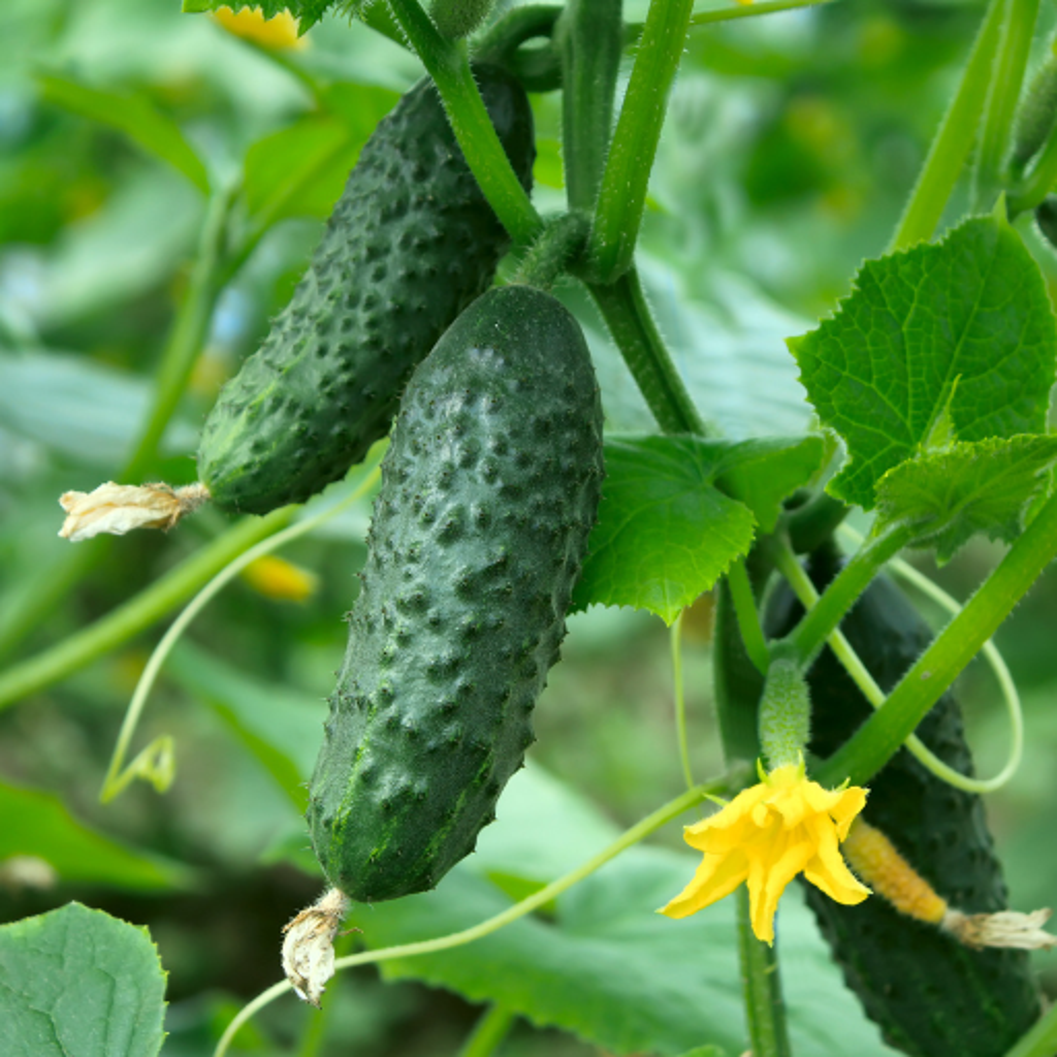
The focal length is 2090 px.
Question: In the real world which is larger: the yellow flower @ [773, 847] or the dark green cucumber @ [461, 593]?
Answer: the dark green cucumber

Question: Checking: how far is the yellow flower @ [773, 847] from my camera right now?
Answer: 354 mm

Question: Is the dark green cucumber @ [461, 593] small enough across to fit a 20 mm opening? (yes/no)
Answer: no

